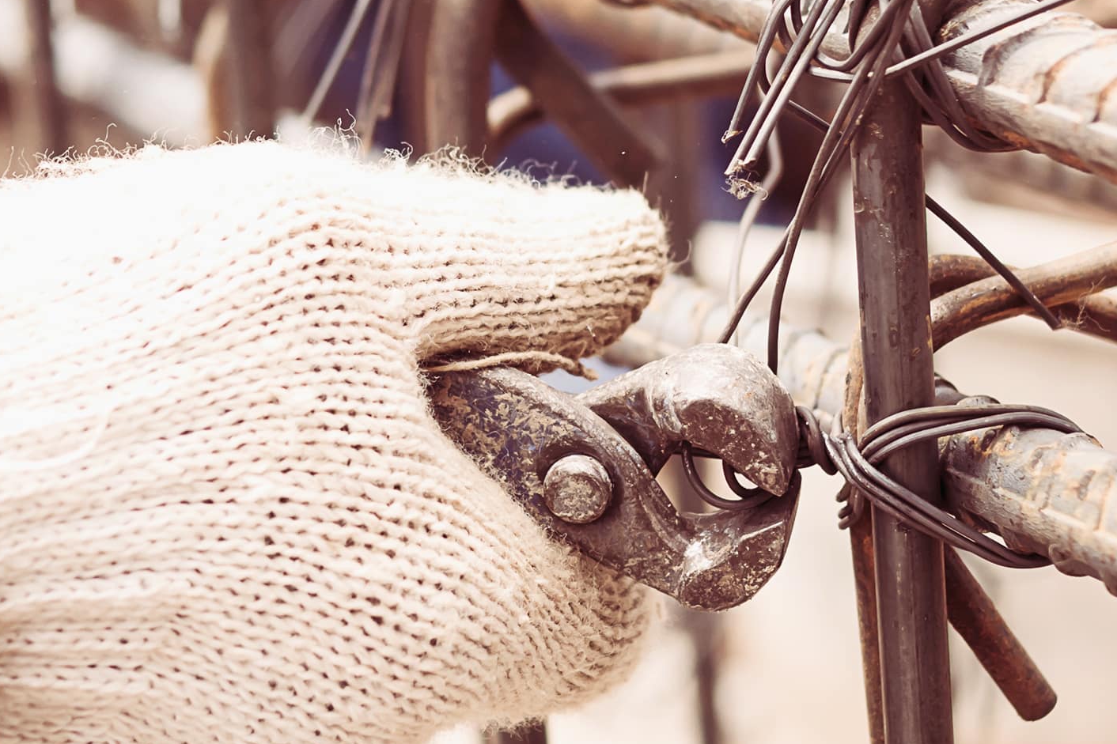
<question>How far are the steel wire strand at (868, 30) and the white knit glove at (250, 492) from each other? (Unit: millimetres) Format: JSON</question>
<answer>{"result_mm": 116}</answer>
